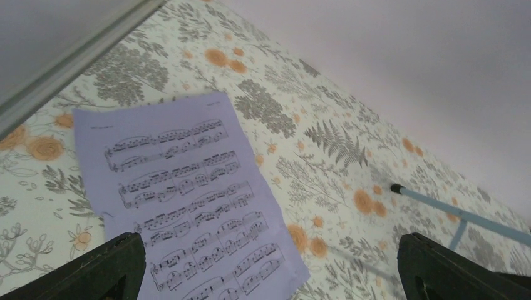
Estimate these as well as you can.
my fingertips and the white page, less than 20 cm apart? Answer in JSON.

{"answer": false}

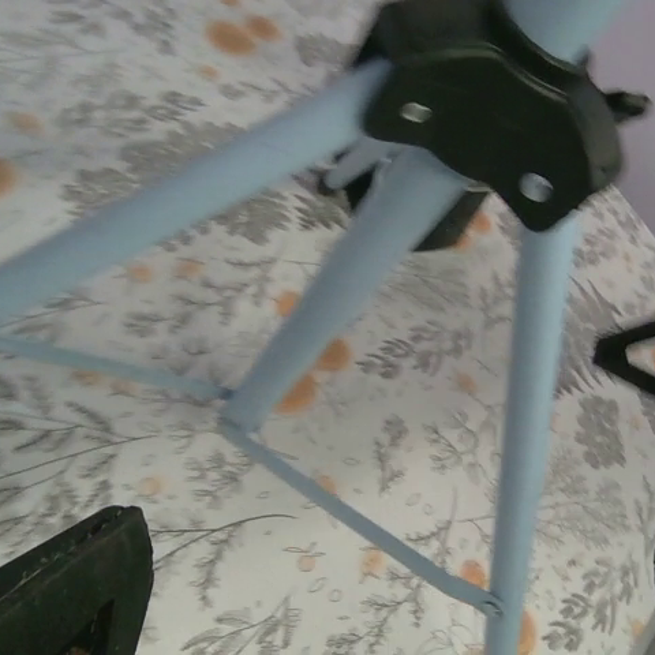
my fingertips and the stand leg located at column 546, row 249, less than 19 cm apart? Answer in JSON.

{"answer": true}

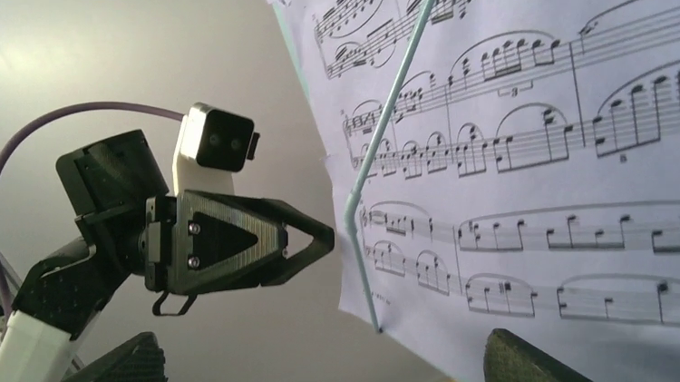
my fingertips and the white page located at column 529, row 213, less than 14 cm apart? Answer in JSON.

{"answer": true}

